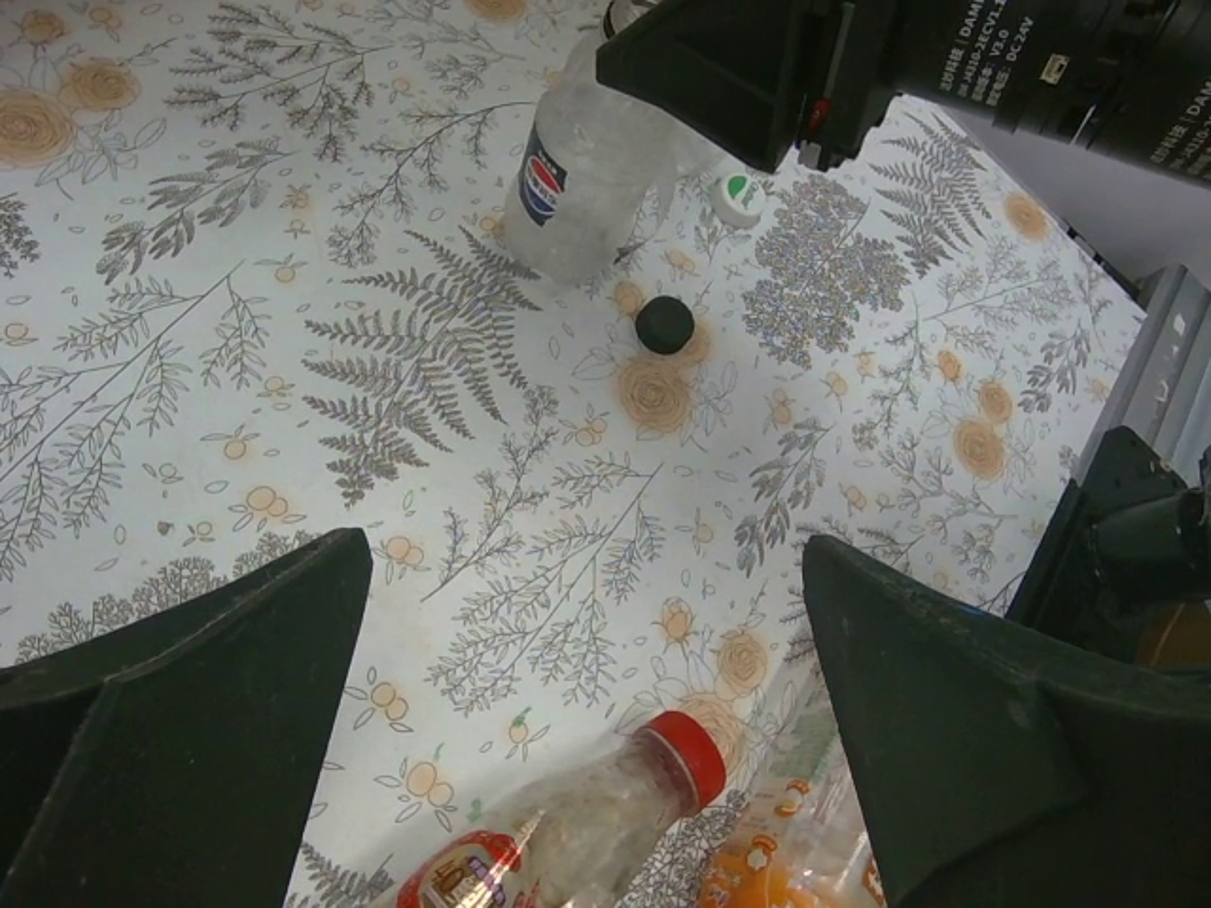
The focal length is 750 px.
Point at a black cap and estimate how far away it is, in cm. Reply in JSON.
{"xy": [666, 320], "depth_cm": 39.4}
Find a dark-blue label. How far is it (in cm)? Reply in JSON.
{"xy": [544, 180], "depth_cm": 32.3}
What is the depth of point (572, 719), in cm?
32.3
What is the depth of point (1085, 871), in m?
0.066
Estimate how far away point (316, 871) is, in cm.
27.4
